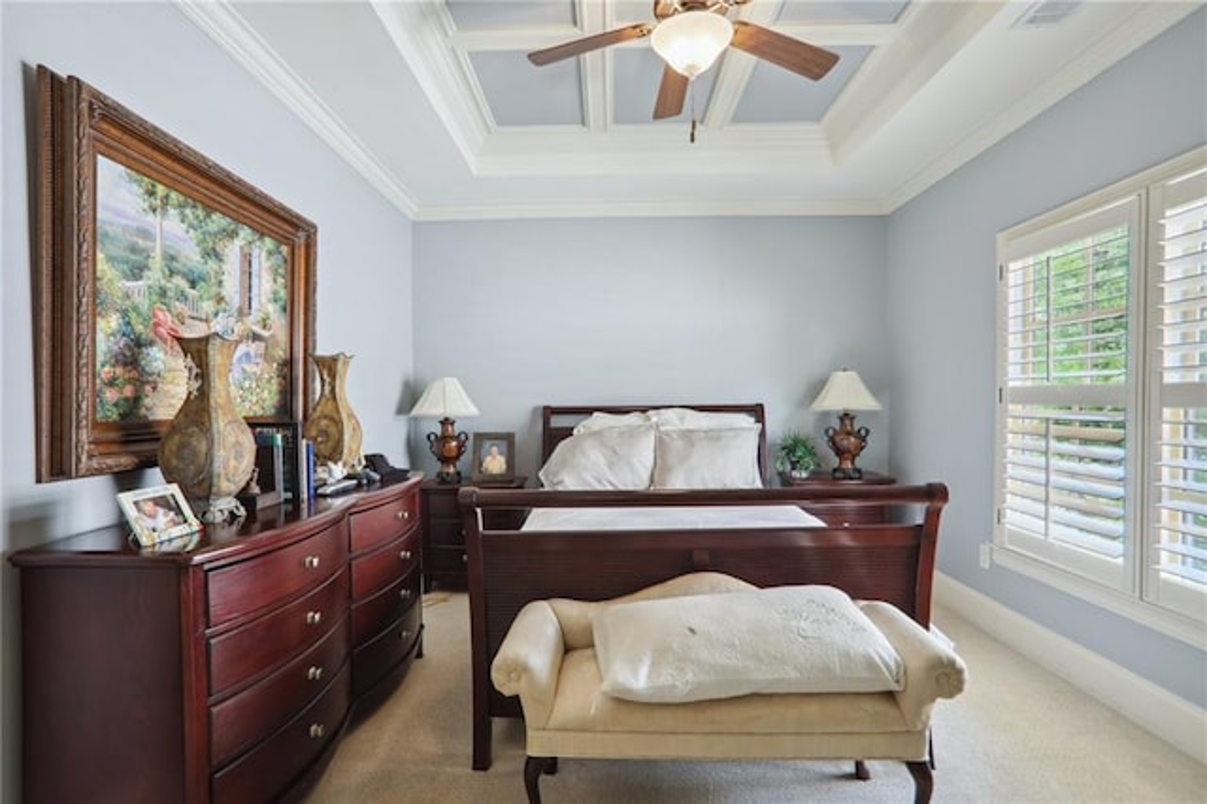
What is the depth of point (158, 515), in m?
1.452
